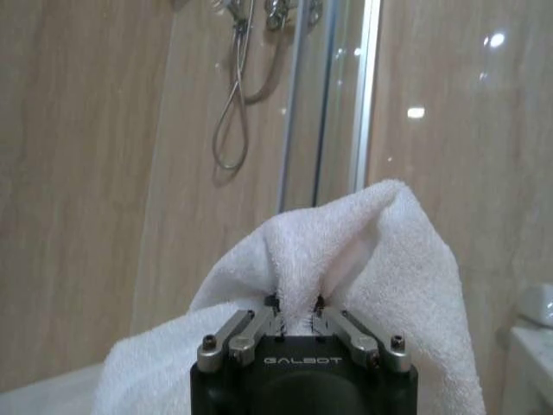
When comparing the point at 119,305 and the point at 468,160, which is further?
the point at 119,305

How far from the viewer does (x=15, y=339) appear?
0.836m

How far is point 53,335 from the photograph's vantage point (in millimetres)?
922

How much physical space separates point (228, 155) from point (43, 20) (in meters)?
0.632

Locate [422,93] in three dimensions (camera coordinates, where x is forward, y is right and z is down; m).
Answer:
(0.782, 0.400, -0.245)

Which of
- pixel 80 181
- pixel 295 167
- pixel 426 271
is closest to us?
pixel 426 271

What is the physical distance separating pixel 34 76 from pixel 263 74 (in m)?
0.715

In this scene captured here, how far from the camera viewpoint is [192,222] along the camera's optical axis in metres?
1.104

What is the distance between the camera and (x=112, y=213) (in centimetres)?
108.2

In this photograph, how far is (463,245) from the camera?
0.699 m

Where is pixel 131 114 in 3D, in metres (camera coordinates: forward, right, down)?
(1.129, -0.598, -0.290)

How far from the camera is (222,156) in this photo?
108.9 cm

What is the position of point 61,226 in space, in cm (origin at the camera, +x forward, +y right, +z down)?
(92.7, -72.6, 4.2)

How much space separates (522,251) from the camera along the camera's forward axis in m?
0.648

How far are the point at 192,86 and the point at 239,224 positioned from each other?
0.517 m

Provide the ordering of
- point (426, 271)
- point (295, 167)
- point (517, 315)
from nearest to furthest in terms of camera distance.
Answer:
1. point (426, 271)
2. point (295, 167)
3. point (517, 315)

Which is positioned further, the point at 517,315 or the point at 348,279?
the point at 517,315

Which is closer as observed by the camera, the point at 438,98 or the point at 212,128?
the point at 438,98

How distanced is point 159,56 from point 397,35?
97.3 centimetres

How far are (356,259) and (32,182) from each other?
1.041m

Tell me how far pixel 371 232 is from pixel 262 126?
87.5cm

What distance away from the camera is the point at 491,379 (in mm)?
645

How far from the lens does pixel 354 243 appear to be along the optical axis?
0.676ft
